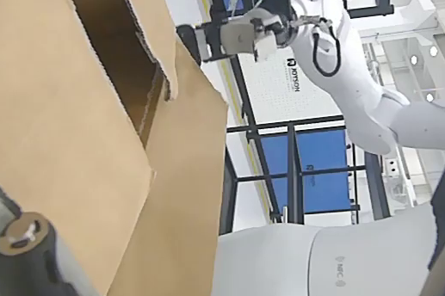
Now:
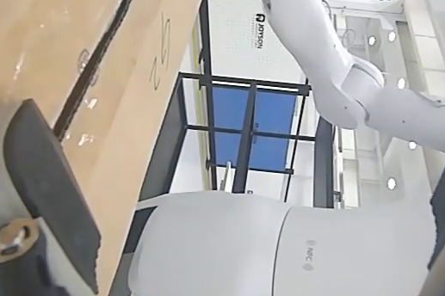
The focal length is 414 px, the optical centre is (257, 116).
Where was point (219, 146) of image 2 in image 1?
[277, 194]
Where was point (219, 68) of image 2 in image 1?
[263, 117]
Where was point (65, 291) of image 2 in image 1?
on the gripper
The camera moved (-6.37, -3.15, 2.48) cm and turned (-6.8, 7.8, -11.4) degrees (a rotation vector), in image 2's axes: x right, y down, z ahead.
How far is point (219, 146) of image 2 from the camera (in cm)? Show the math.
In image 1: (277, 194)
Lens distortion: small
Corrected for the turn = (277, 194) rotated by (6.8, -7.8, 11.4) degrees = (210, 141)
Parallax in x = 210 - 219 = -9 px, too small to triangulate
Depth ~ 373.1 cm
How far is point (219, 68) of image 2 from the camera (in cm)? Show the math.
In image 1: (263, 117)
Lens distortion: small
Corrected for the turn = (263, 117) rotated by (6.8, -7.8, 11.4) degrees = (211, 63)
Parallax in x = 211 - 219 = -8 px, too small to triangulate
Depth ~ 374.3 cm
